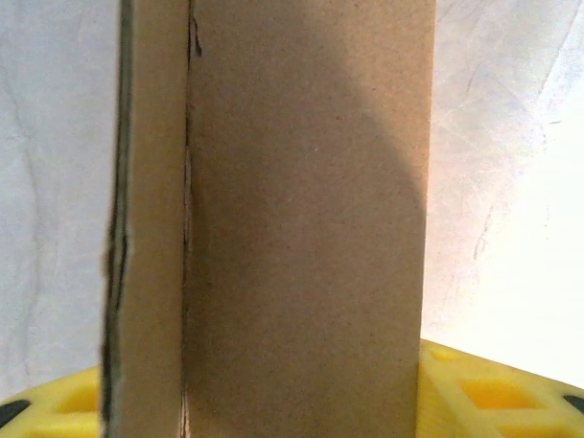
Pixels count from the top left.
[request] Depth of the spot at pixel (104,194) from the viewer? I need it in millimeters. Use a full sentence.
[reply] Relative to the camera, the spot at pixel (104,194) sits at a depth of 251mm.
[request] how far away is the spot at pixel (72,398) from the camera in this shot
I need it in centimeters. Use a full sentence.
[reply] Relative to the camera, the spot at pixel (72,398) sits at a depth of 6.7cm.
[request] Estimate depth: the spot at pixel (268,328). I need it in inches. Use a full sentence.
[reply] Along the camera's viewing axis, the spot at pixel (268,328) is 2.9in out.
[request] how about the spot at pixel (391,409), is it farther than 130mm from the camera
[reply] no
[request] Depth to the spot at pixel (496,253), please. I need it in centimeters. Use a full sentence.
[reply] From the viewpoint of this photo, the spot at pixel (496,253) is 22.0cm away.
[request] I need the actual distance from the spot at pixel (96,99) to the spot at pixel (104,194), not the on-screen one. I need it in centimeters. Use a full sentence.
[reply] Measured point to point, the spot at pixel (96,99) and the spot at pixel (104,194) are 6.4cm apart.
